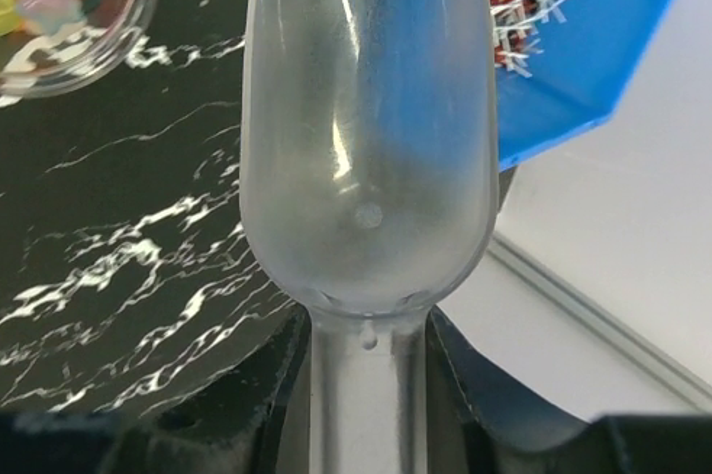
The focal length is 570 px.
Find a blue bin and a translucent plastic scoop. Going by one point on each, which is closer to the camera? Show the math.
Blue bin: pixel (603, 9), depth ≈ 48.3 cm
Translucent plastic scoop: pixel (369, 131), depth ≈ 11.6 cm
Comparison: 11.6 < 48.3
Answer: translucent plastic scoop
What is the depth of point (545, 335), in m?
0.729
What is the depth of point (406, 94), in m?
0.117
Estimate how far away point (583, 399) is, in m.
0.670
